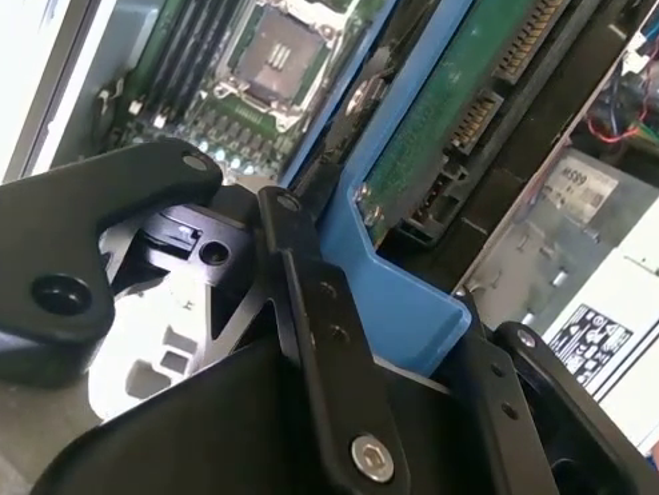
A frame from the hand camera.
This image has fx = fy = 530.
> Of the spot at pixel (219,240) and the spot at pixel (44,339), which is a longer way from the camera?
The spot at pixel (219,240).
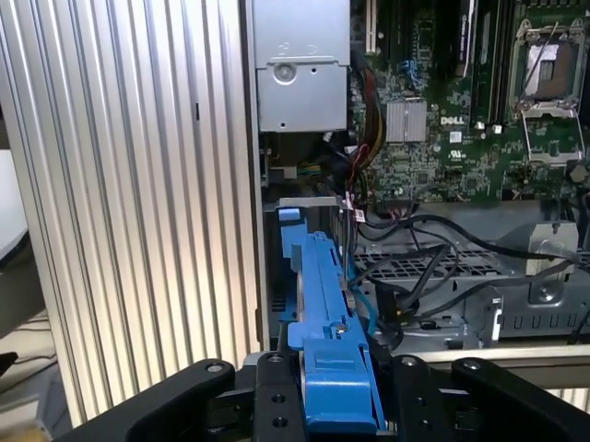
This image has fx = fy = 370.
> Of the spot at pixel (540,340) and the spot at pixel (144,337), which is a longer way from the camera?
The spot at pixel (144,337).
